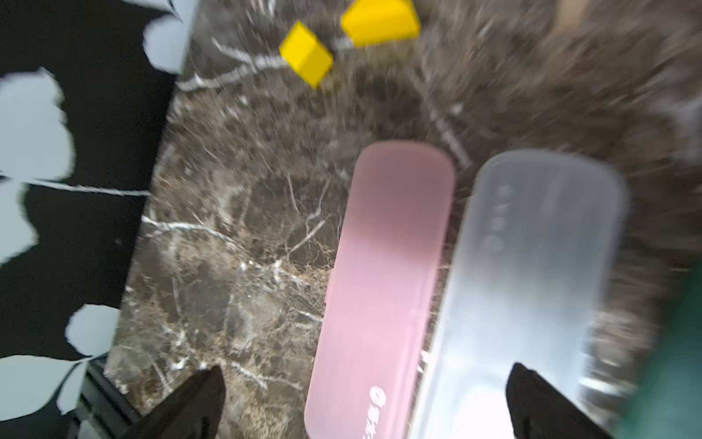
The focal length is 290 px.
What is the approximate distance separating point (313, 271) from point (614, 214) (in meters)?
0.21

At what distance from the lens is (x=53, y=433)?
401 mm

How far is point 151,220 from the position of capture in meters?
0.38

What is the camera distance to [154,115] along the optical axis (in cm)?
39.8

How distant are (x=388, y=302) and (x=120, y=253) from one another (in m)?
0.39

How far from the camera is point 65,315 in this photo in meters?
0.38

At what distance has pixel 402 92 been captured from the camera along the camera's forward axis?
0.23 metres

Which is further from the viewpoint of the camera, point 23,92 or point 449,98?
point 23,92

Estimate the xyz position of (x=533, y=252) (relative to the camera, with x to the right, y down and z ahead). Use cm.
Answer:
(11.3, 1.9, 17.8)

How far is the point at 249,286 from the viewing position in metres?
0.29

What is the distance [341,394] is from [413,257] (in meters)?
0.11

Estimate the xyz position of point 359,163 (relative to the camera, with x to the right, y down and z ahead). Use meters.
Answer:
(0.008, -0.043, 0.243)

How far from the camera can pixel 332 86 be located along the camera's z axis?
0.26m

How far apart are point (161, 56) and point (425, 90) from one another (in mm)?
359

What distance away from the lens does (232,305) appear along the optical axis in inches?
11.73

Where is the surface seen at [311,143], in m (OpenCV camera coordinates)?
(-0.035, -0.065, 0.269)

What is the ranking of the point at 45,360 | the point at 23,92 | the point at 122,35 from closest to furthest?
the point at 23,92
the point at 122,35
the point at 45,360

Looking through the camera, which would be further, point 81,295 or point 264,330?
point 81,295

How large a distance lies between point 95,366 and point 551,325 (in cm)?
52.9

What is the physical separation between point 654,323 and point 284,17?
365 millimetres

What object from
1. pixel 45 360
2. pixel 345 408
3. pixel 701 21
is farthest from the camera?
pixel 45 360

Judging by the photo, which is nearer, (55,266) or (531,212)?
(531,212)

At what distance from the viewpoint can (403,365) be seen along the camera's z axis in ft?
0.70
